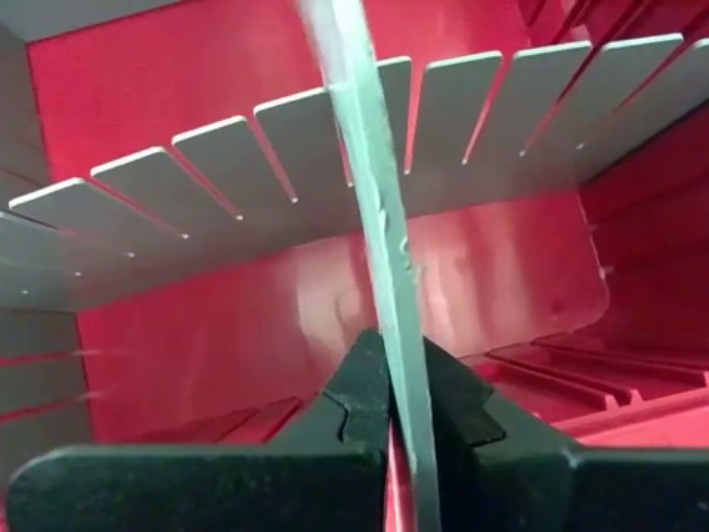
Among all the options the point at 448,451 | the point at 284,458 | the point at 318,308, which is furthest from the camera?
the point at 318,308

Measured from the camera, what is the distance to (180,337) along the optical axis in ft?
0.866

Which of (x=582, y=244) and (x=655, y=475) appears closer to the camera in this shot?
(x=655, y=475)

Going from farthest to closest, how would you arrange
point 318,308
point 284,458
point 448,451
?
point 318,308
point 448,451
point 284,458

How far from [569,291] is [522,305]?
0.089 ft

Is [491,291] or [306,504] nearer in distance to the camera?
[306,504]

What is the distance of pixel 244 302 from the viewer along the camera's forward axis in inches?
10.30

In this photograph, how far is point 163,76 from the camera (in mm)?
282

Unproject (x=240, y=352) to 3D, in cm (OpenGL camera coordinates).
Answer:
(-6.2, -4.7, -25.9)

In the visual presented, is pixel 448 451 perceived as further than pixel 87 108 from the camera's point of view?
No

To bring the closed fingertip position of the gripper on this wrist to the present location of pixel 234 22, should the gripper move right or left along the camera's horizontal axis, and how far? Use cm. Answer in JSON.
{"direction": "left", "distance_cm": 8.1}

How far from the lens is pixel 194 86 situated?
0.280 metres

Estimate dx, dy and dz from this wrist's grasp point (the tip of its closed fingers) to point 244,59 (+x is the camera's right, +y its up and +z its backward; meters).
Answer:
(-0.074, 0.141, -0.170)

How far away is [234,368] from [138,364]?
0.183ft

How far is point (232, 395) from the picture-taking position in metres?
0.258

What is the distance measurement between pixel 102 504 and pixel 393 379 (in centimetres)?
5.1

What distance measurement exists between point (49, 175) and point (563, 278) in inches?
11.74

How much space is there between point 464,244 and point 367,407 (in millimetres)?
200

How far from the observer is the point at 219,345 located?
0.857 ft

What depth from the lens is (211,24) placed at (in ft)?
0.931

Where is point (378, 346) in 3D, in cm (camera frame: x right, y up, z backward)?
(0.5, -1.6, -9.3)

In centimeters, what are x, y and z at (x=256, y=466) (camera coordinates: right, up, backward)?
(-0.7, -1.4, -3.4)

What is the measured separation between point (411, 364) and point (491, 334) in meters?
0.198

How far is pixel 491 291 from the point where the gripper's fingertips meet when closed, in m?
0.161

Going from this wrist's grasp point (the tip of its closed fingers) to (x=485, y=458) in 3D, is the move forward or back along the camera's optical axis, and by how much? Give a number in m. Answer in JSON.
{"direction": "back", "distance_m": 0.055}

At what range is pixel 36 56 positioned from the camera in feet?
0.942

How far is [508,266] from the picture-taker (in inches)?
10.17
